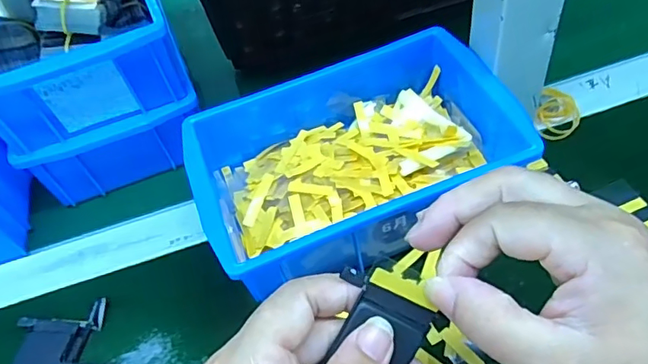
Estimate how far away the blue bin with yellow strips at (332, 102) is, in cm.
34.7
